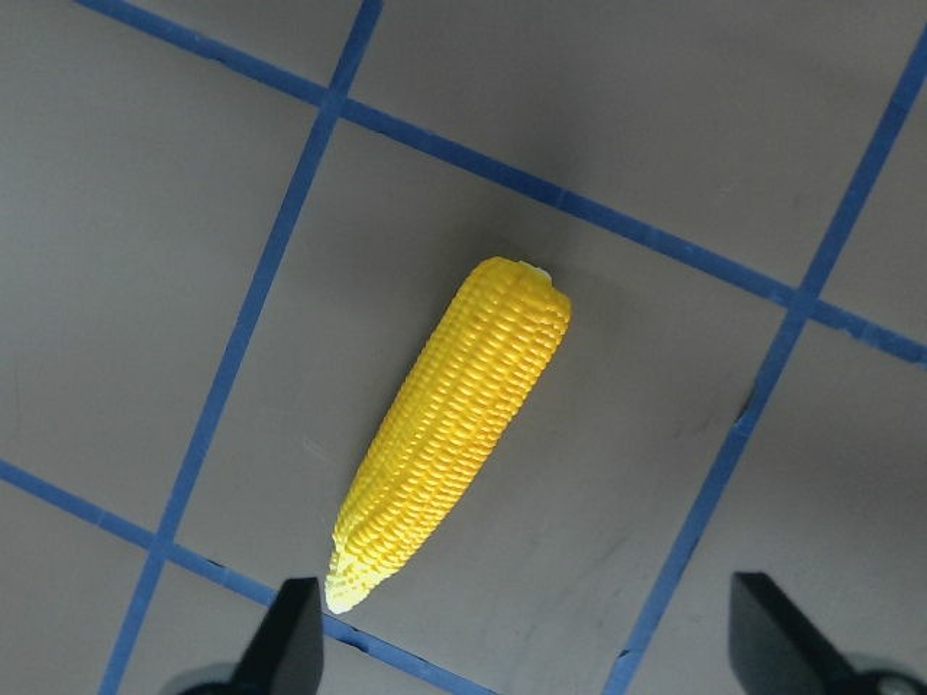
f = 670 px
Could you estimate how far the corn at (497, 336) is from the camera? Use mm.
Its depth is about 273 millimeters.
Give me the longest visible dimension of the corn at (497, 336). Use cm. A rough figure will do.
18 centimeters or so.
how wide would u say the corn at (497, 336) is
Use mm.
About 46 millimeters, judging by the image.
